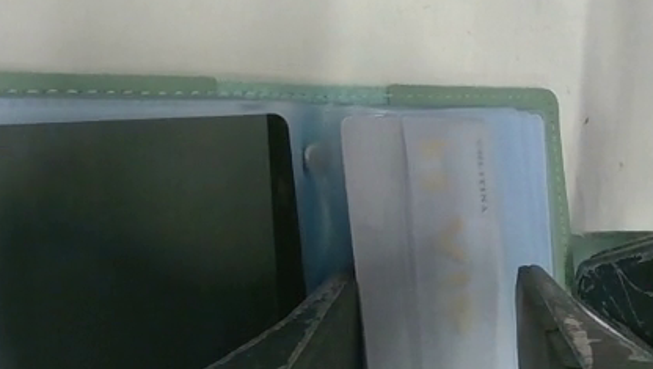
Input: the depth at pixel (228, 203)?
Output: ~14.1 cm
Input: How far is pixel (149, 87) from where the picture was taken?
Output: ~14.1 cm
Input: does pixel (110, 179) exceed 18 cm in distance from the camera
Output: no
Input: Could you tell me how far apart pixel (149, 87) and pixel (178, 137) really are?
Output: ~1.2 cm
